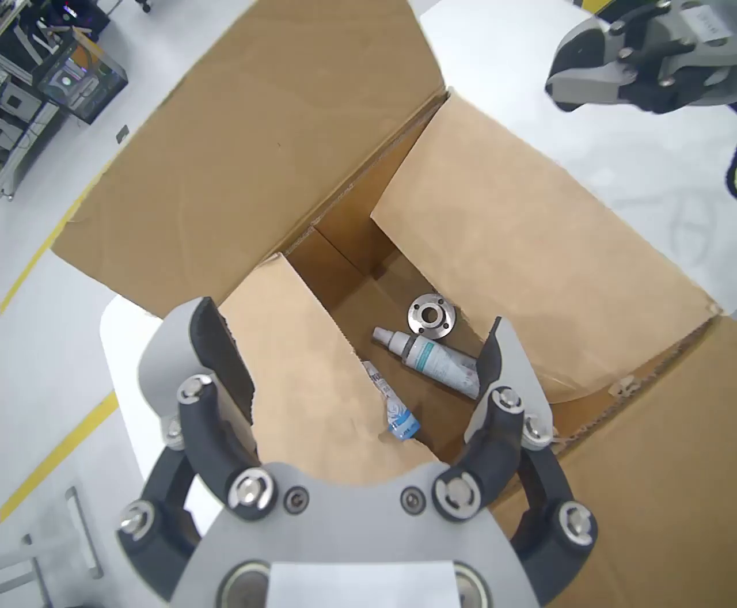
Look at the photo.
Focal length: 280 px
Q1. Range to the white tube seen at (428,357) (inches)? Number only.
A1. 11.8

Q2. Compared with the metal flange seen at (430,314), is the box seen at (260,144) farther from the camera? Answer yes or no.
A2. No

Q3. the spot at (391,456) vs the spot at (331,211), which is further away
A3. spot at (331,211)

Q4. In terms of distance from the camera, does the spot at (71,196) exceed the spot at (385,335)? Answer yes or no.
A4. Yes

